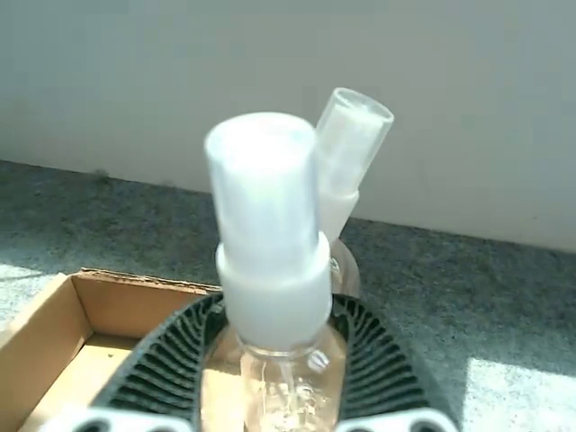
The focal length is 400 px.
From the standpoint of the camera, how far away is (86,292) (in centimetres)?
19.7

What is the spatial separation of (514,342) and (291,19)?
0.761 feet

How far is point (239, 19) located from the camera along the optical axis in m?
0.261

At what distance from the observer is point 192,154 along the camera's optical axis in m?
0.324

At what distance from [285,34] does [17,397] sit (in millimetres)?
239

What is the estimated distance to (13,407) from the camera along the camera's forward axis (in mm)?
162

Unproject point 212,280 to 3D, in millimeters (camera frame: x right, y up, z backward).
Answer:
(-53, -40, -253)

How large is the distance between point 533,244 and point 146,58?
313 mm

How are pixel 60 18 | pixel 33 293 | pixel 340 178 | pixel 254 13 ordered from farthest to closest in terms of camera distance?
pixel 60 18 > pixel 254 13 > pixel 33 293 > pixel 340 178

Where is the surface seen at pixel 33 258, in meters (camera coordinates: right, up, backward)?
(-0.169, -0.027, -0.260)

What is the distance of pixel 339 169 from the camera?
108 millimetres

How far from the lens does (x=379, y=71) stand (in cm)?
26.1

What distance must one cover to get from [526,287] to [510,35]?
0.156 meters

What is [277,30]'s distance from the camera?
0.260 m

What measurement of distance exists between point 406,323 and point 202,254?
137 millimetres

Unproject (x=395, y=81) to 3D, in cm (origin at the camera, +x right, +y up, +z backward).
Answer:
(6.3, 8.7, -26.2)

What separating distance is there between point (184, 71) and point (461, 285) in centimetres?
23.8

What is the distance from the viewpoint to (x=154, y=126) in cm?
31.7

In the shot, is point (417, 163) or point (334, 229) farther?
point (417, 163)

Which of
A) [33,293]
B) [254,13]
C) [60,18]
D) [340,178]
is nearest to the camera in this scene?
[340,178]

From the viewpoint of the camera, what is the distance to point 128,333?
0.682 ft

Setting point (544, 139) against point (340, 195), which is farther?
point (544, 139)

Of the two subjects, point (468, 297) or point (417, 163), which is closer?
point (468, 297)
